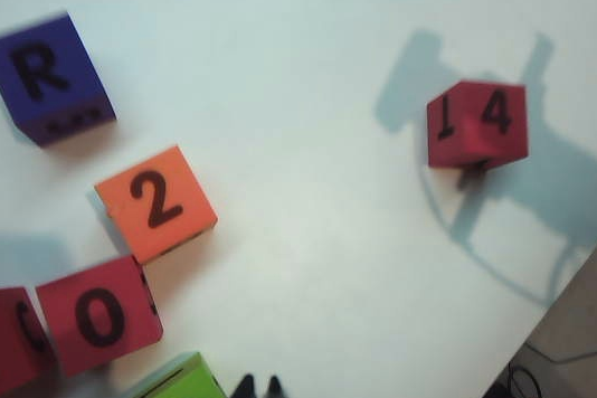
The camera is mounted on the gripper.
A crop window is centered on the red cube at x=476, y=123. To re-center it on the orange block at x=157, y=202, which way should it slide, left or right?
left
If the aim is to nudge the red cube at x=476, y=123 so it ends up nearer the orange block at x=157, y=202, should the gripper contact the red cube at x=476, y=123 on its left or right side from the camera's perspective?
right
